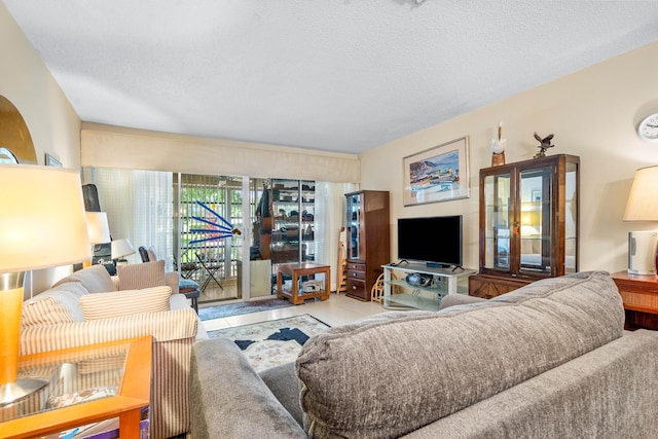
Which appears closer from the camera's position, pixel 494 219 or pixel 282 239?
pixel 494 219

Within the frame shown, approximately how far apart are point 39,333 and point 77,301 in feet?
1.84

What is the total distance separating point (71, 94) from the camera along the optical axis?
9.52ft

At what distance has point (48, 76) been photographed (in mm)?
2463

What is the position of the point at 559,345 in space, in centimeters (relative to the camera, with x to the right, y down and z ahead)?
(59, 32, 76)

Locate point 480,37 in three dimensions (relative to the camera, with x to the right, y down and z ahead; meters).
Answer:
(1.05, -1.26, 2.07)

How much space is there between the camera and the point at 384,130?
412 cm

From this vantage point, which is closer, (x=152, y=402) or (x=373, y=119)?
(x=152, y=402)

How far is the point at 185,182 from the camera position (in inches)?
190

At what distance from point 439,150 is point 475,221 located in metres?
1.04

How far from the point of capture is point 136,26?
1.92m

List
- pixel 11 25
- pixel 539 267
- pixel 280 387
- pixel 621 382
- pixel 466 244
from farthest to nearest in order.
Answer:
1. pixel 466 244
2. pixel 539 267
3. pixel 11 25
4. pixel 280 387
5. pixel 621 382

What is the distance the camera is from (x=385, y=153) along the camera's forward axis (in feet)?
16.0

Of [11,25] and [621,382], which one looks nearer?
[621,382]

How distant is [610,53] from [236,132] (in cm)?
389

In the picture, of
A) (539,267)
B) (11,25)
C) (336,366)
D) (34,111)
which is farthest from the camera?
(539,267)

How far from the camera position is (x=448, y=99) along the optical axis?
310cm

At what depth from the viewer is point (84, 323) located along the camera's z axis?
1282 millimetres

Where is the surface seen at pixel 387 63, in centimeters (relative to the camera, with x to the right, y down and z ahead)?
(46, -124, 239)

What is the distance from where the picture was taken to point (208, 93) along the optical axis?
2.89 meters

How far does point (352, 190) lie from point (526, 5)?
3915 millimetres

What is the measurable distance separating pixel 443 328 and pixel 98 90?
141 inches

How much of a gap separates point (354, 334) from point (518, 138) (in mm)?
3248
